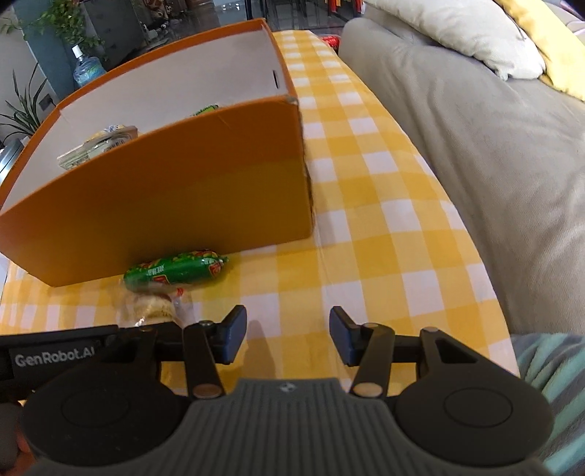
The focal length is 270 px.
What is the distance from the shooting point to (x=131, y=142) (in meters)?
0.11

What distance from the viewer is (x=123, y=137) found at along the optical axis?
219mm

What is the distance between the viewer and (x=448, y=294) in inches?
6.51

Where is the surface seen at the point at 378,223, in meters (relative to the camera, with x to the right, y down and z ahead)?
(0.068, -0.018, 0.199)

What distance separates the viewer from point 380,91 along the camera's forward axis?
0.52 m

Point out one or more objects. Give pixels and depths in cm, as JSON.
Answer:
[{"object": "grey sofa", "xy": [494, 146], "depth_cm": 28.1}, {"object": "desk", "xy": [384, 205], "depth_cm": 20.7}]

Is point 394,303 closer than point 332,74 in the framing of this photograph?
Yes

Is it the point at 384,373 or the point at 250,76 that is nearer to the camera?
the point at 384,373

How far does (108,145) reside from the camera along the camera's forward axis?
215mm

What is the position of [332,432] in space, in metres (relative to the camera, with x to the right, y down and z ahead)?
(0.008, 0.035, 0.043)

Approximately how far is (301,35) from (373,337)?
0.62 meters

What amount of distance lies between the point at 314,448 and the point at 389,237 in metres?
0.17

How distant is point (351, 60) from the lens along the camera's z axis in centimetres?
63.1

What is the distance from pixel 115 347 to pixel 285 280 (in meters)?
0.13

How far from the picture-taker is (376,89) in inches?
20.85

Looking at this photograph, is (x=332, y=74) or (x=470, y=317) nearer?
(x=470, y=317)

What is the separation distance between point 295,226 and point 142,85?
262mm

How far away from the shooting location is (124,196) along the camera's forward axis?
0.450 feet
